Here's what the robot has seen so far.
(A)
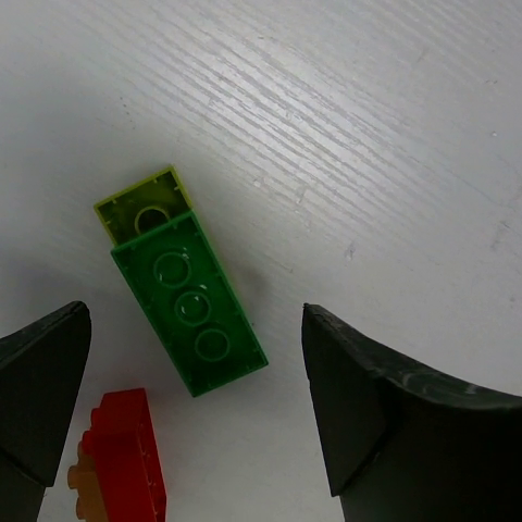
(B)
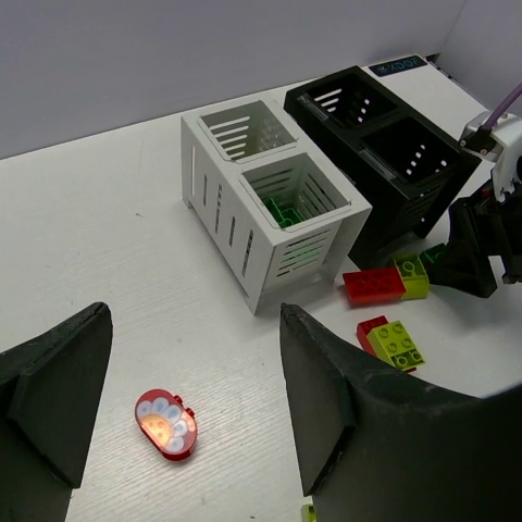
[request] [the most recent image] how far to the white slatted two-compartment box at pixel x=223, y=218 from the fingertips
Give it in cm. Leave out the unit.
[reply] 30.6
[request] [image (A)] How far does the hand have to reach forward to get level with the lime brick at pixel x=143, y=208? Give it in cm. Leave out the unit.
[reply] 3.0
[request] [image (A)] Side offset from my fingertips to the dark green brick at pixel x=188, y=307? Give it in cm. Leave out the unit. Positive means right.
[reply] -0.2
